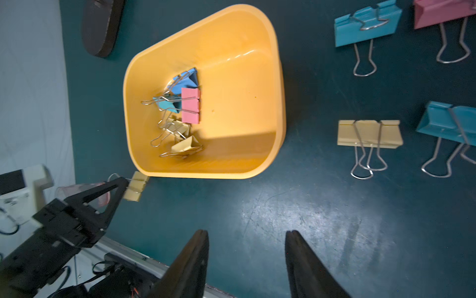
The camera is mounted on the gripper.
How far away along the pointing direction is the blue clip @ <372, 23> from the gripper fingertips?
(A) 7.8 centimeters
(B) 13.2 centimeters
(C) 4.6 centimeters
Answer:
B
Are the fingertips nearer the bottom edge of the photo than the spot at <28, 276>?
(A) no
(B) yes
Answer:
A
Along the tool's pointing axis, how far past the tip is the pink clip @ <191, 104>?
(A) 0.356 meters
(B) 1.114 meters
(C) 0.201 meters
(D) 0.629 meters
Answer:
C
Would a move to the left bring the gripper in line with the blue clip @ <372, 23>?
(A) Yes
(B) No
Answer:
B
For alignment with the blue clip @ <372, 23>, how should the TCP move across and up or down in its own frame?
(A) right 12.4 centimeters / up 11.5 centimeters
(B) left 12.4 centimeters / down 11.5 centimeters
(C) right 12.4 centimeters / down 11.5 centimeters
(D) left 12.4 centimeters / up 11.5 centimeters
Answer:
A
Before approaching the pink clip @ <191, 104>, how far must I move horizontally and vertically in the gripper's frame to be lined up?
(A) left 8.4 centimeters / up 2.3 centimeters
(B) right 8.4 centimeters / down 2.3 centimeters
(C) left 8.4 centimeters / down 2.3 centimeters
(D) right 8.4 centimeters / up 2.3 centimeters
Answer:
A
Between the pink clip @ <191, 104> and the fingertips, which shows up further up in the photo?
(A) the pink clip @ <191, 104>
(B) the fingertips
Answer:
A
